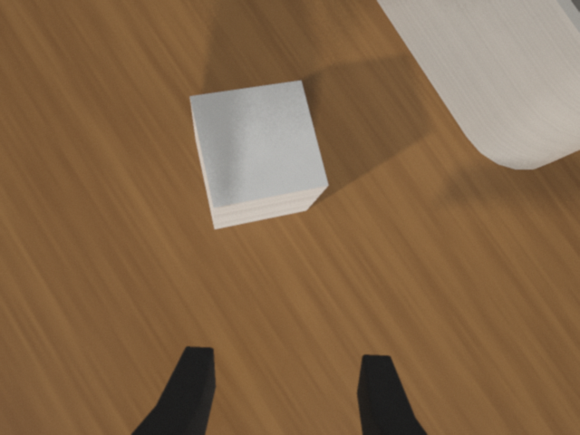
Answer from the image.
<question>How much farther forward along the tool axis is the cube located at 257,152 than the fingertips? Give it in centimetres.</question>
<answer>6.5 centimetres in the pointing direction.</answer>
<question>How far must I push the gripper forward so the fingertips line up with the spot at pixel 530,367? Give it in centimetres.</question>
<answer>Approximately 6.6 centimetres.</answer>
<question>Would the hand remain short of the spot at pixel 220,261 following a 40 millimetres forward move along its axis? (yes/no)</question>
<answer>yes</answer>
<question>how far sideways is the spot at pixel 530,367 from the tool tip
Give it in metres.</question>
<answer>I'd say 0.100 metres to the right.</answer>
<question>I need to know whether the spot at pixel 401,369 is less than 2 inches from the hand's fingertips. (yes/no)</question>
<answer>no</answer>
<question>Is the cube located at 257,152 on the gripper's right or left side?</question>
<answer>left</answer>
